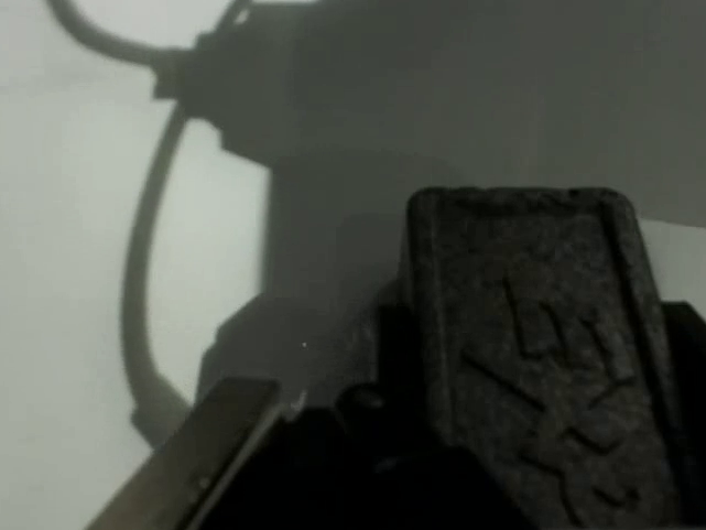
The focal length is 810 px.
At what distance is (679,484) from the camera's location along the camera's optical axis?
0.421 feet

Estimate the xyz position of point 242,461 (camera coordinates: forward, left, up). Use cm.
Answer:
(10.7, 1.4, -2.6)

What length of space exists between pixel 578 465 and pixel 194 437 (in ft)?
0.207

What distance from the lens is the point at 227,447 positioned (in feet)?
0.356

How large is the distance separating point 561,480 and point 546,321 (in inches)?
1.27

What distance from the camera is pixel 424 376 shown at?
142 mm

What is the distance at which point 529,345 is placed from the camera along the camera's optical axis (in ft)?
0.481

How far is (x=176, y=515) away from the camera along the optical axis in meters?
0.096

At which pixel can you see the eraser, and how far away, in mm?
(545,315), 151 mm

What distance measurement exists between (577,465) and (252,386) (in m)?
0.055

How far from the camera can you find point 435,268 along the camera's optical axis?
15.9cm

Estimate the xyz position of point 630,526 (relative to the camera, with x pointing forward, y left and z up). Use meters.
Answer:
(0.125, -0.044, -0.041)

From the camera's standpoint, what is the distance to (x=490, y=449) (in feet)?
0.439

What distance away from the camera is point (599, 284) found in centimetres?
15.6

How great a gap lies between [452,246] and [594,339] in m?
0.034
